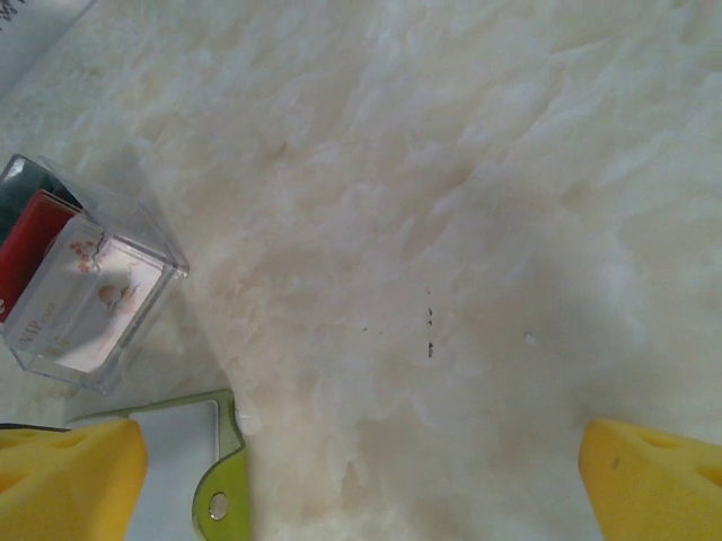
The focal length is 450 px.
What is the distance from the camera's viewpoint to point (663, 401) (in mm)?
141

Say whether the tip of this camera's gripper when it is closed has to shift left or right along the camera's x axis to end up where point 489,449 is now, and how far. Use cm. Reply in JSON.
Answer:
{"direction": "right", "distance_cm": 4.7}

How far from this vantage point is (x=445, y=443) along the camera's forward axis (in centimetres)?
17.3

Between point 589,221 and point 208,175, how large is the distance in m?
0.235

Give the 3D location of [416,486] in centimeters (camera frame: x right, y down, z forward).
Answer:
(2.2, 8.3, 17.4)

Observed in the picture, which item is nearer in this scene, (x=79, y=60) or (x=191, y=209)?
(x=191, y=209)

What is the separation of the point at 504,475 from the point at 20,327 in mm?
277

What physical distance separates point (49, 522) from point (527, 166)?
0.610 ft

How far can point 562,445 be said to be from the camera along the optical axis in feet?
0.500

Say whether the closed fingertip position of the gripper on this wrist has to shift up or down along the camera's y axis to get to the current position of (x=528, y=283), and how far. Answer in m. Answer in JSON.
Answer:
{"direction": "up", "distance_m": 0.032}

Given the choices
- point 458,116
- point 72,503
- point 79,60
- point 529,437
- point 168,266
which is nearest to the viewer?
point 72,503

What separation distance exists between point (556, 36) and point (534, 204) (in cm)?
8.0

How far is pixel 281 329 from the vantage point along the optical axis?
23.0 cm

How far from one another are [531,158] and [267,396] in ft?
0.545

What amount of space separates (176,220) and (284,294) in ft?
0.392

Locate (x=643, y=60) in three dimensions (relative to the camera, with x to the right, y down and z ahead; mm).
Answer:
(111, -84, 172)

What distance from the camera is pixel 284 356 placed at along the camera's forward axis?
0.224 m

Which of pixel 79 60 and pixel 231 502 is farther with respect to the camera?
pixel 79 60

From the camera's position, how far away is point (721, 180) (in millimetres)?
149

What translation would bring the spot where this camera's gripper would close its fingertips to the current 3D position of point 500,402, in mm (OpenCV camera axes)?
(52, 13, 73)

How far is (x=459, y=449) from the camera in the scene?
17.0cm

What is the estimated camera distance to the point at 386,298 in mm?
203

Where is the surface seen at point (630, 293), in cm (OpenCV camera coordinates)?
(9.4, 0.6, 15.4)

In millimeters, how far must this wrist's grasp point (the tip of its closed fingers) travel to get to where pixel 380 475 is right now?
102

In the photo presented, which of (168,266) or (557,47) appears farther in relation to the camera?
(168,266)

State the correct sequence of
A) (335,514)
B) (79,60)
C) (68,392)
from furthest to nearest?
1. (79,60)
2. (68,392)
3. (335,514)

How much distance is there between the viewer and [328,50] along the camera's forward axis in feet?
0.880
